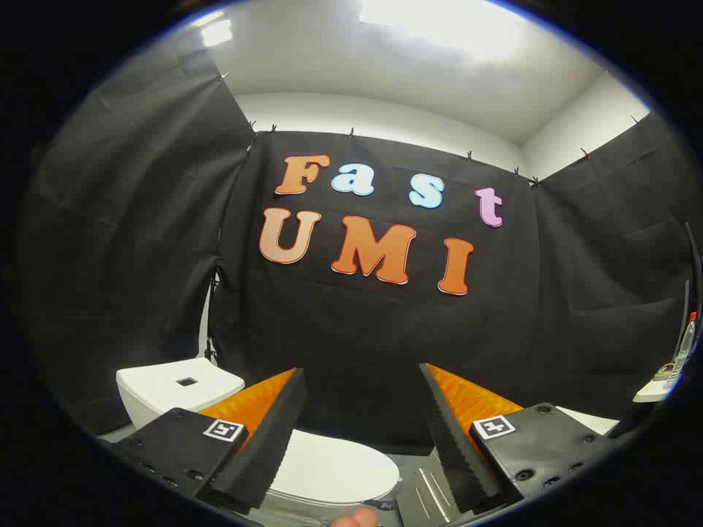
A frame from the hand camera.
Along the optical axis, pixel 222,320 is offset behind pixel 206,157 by 0.33 meters.
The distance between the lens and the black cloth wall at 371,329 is 1.20 meters.
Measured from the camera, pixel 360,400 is 1.15 meters away.
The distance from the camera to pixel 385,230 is 1.28 meters.
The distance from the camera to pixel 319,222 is 1.33 meters.
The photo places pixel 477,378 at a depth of 1.07 meters.
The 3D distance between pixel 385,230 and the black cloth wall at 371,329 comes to 0.62 meters.
